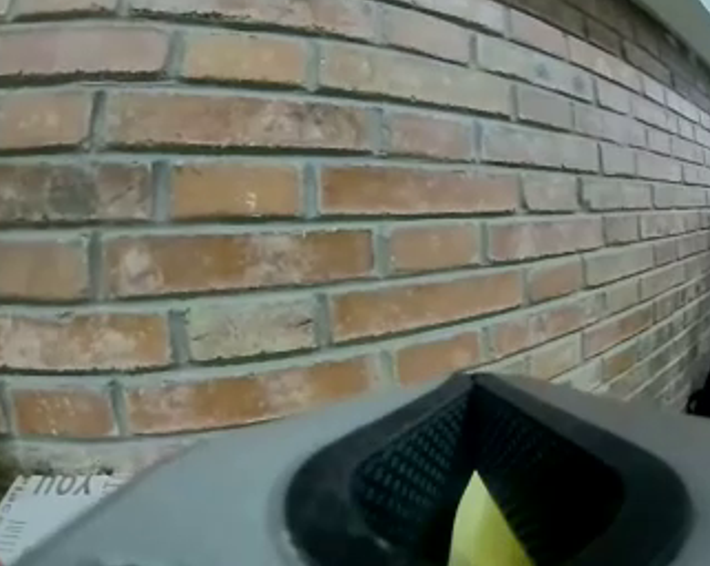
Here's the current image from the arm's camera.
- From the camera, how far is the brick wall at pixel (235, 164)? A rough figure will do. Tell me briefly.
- The range from the camera to the brick wall at pixel (235, 164) is 28cm.
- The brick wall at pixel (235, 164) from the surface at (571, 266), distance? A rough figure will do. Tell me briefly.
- Straight-line distance, the brick wall at pixel (235, 164) to the surface at (571, 266): 43cm.
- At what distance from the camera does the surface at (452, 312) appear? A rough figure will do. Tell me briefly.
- In camera coordinates, the surface at (452, 312) has a depth of 35cm.
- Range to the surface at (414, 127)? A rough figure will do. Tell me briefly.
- Relative to the camera, the surface at (414, 127) sits at a depth of 31cm.
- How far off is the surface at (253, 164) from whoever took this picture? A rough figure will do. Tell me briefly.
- In this image, the depth of the surface at (253, 164) is roughly 28cm.
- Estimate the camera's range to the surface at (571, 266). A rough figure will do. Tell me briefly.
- The surface at (571, 266) sits 40cm from the camera.
